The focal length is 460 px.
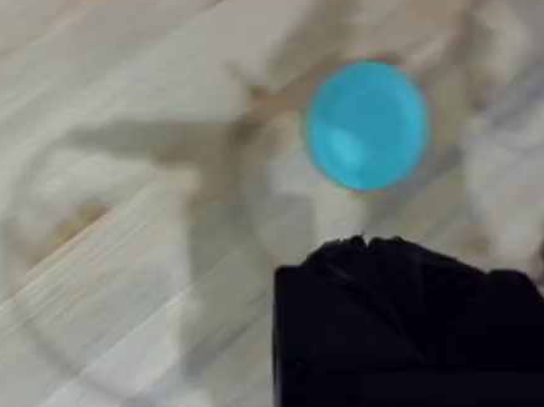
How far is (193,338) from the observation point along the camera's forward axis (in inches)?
15.46

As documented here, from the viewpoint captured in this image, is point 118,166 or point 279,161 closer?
point 118,166

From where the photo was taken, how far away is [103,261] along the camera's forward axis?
373mm

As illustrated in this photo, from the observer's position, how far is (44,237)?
1.187 feet

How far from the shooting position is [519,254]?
0.47 m

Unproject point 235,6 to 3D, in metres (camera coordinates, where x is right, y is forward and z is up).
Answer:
(-0.031, 0.392, 0.168)

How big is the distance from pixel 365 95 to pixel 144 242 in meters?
0.23

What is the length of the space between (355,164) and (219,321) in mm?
187

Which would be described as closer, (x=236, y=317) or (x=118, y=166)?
(x=118, y=166)

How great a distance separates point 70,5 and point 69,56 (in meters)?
0.04

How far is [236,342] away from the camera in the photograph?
40.2 cm

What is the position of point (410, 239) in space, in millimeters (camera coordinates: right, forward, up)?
(133, 439, -34)

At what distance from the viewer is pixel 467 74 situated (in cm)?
44.5

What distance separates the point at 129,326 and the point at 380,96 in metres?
0.30

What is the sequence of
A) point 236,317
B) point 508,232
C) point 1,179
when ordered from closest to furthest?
1. point 1,179
2. point 236,317
3. point 508,232

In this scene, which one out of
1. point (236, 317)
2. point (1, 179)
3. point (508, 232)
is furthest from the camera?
point (508, 232)

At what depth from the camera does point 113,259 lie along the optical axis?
0.38 metres

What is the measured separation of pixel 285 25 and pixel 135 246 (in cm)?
23.1

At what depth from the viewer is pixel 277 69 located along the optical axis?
40.2 centimetres

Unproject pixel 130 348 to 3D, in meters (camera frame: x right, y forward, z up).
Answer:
(-0.120, 0.380, -0.123)

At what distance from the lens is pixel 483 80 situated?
1.474ft

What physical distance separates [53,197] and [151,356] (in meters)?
0.16
